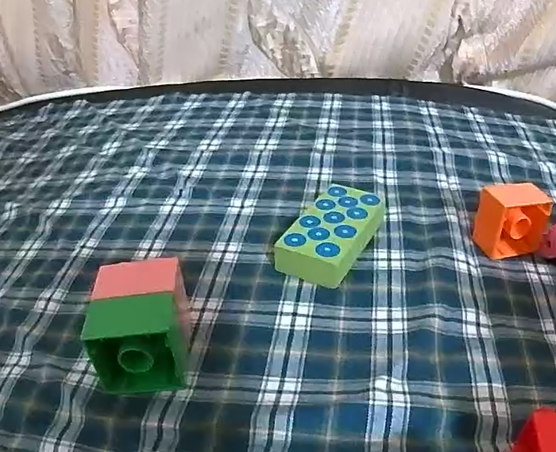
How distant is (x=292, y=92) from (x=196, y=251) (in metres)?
0.22

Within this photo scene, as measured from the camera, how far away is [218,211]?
0.854 feet

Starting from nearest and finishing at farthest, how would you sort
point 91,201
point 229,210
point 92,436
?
1. point 92,436
2. point 229,210
3. point 91,201

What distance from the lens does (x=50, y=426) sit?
15.4 cm

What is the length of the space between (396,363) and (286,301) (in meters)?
0.05

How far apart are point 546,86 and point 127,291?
1.324ft

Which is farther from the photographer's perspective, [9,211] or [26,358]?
[9,211]

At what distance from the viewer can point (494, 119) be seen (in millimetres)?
369

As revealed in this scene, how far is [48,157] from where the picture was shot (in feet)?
1.12

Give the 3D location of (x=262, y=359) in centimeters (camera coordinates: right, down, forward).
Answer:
(-0.6, 4.9, 17.6)

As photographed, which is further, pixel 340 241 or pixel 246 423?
pixel 340 241

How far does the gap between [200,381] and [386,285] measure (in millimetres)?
89

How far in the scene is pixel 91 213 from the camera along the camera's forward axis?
0.888ft

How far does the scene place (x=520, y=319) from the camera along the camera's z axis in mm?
188

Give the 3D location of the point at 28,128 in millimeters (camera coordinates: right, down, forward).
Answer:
(-223, -100, 399)

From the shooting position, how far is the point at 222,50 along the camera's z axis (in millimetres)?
429

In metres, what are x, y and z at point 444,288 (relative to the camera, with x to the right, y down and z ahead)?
(0.071, 0.025, 0.199)

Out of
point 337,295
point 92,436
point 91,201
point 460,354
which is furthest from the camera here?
point 91,201

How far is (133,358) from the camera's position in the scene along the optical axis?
0.518ft

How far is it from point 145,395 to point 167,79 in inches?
14.21

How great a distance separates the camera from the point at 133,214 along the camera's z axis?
10.41 inches

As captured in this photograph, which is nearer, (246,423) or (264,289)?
(246,423)

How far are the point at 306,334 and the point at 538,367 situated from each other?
0.09 metres
